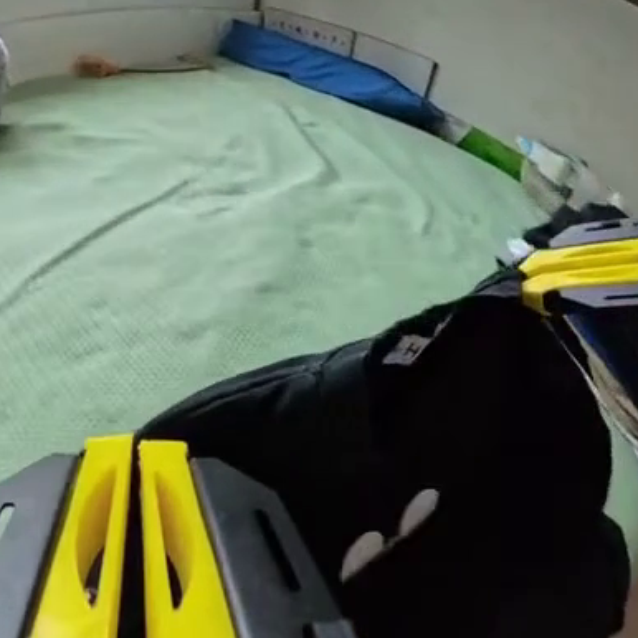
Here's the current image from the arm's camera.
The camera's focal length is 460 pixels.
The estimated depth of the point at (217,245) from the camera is 22.8 inches.
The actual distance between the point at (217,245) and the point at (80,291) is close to 7.3 inches.
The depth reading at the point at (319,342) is 19.5 inches.
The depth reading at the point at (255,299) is 20.2 inches.
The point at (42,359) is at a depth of 14.5 inches.
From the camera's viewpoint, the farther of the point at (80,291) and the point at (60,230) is the point at (60,230).
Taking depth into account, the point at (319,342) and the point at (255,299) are 3.3 inches apart.
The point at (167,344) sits 16.9 inches from the camera.
